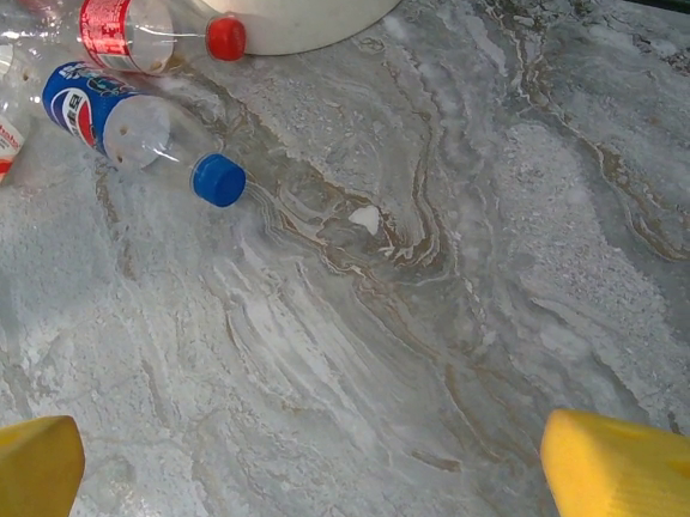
After spinning the image half a turn, is the red cap at pixel 225,35 on the right-hand side?
a) no b) yes
Answer: b)
With a dark bar growing down from the image's top, would the blue cap at pixel 217,178 stay uncovered longer than the red cap at pixel 225,35?
a) no b) yes
Answer: b)
To retreat from the blue-capped bottle at pixel 143,131, should a gripper at the image's centre head right or left in the picture?
a) left b) right
Answer: b)
Cutting away the image from the top down, is the blue cap at pixel 217,178 gone before the red cap at pixel 225,35?
a) yes b) no
Answer: b)
Sideways bump of the blue-capped bottle at pixel 143,131 with the gripper: trailing edge is left or right, camera view?
a) left b) right
Answer: b)
